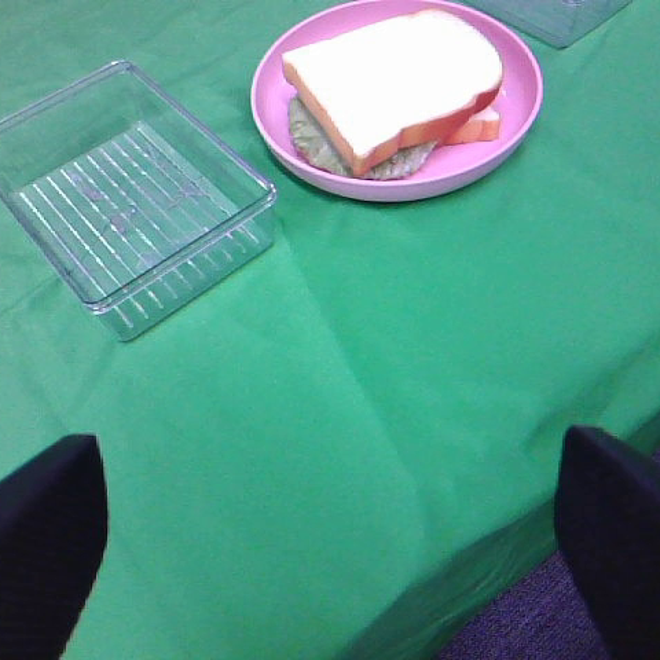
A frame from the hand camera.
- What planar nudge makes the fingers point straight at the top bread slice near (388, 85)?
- Right by 4.7 cm, up by 4.3 cm.
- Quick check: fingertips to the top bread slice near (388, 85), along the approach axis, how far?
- About 39.8 cm.
